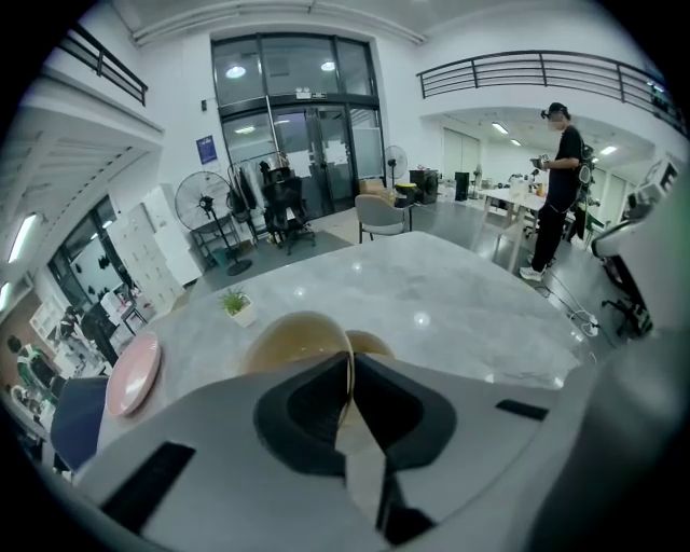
distance from the surface at <243, 184> to the grey chair seen at <380, 216>	2.5 m
the grey chair seen at <380, 216> camera depth	1.2 m
depth reading for the surface at <453, 179>	4.7 m
straight-line distance the surface at <336, 136> to the surface at <480, 248>	3.6 m
camera-to-surface at <326, 175> distance	3.3 m
depth to the surface at <243, 184>	2.3 m
